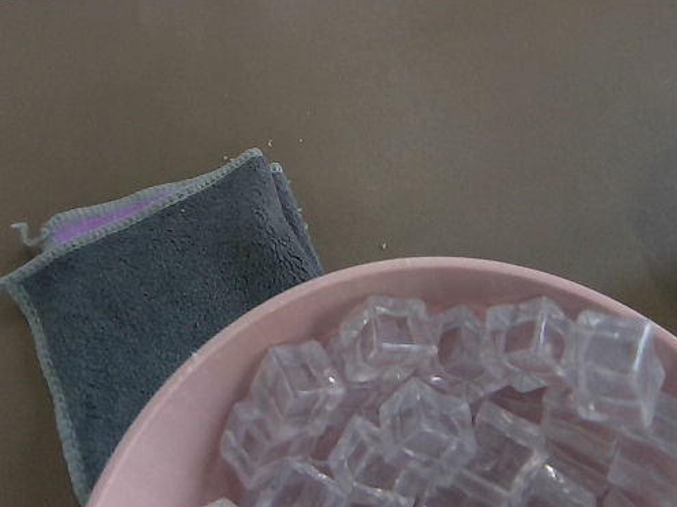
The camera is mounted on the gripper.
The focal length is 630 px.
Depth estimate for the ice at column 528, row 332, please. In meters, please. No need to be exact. Approx. 0.19 m
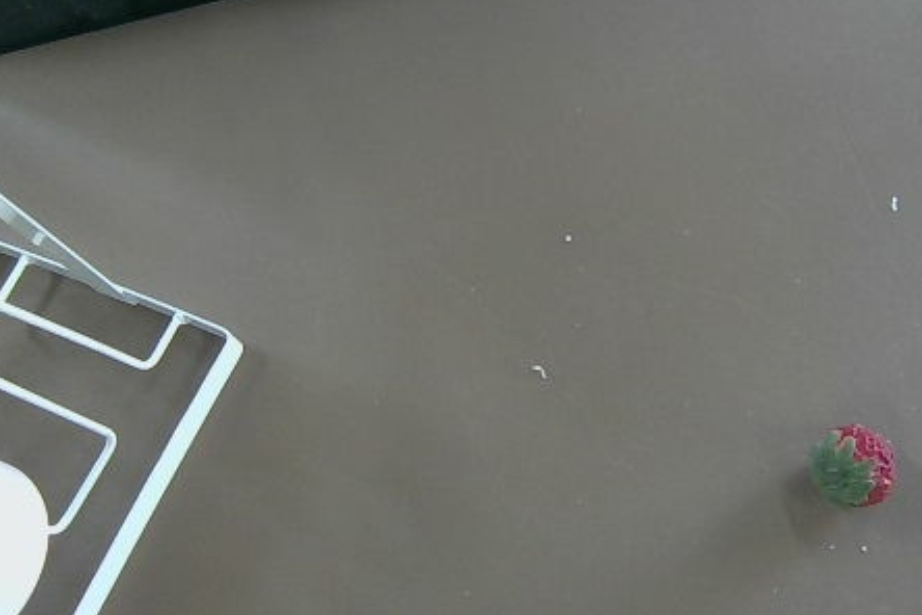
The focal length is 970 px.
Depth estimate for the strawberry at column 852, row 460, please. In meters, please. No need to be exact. Approx. 0.36 m
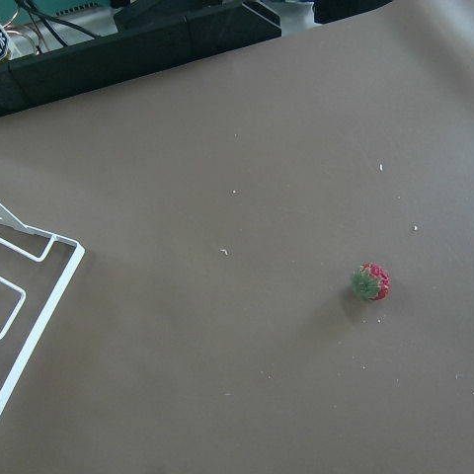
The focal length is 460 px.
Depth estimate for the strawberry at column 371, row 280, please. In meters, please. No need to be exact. Approx. 0.37 m
